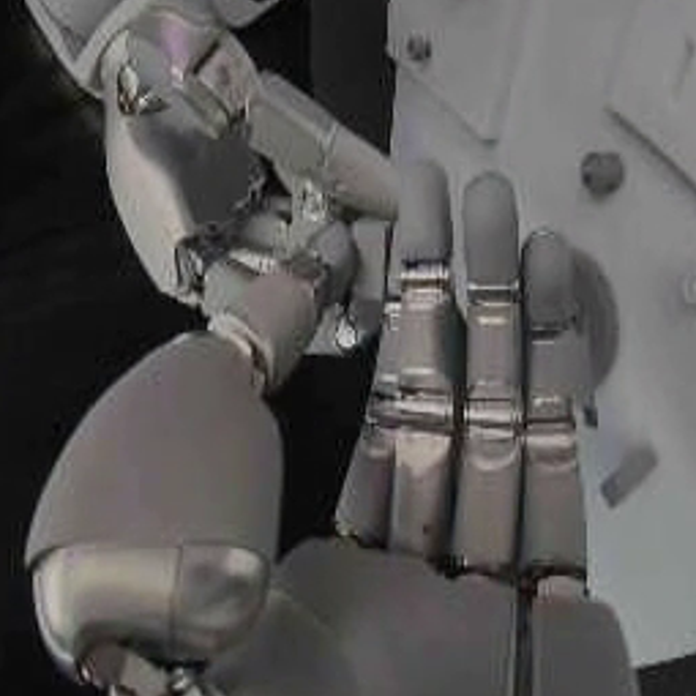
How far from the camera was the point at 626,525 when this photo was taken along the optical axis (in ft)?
0.496

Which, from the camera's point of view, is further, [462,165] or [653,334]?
[462,165]

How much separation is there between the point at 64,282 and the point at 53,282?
5.8 cm

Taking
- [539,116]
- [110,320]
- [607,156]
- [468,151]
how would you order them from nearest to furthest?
[607,156]
[539,116]
[468,151]
[110,320]

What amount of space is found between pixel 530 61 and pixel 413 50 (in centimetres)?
9.5

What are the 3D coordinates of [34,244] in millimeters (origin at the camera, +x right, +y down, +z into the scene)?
(-1440, -376, 1309)

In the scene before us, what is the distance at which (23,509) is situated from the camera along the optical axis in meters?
0.645

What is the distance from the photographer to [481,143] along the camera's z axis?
0.212m

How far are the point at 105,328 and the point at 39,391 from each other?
0.872 ft

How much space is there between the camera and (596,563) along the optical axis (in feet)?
0.574

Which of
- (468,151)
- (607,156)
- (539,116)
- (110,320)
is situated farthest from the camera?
(110,320)

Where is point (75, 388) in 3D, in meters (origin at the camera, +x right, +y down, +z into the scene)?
(-0.776, 0.101, 0.886)

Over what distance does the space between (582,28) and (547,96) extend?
1.37 inches

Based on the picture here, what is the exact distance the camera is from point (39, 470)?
2.349 feet

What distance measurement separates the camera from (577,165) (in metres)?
0.146

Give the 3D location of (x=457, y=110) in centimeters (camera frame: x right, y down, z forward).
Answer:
(7.0, -11.8, 21.1)

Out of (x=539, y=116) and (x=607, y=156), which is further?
(x=539, y=116)

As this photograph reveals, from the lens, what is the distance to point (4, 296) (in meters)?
1.102

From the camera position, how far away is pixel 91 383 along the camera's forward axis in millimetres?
904

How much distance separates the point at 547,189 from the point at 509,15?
0.073 meters

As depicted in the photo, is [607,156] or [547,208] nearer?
[607,156]

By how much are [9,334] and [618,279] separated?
1.564 meters

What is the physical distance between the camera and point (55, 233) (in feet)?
4.466
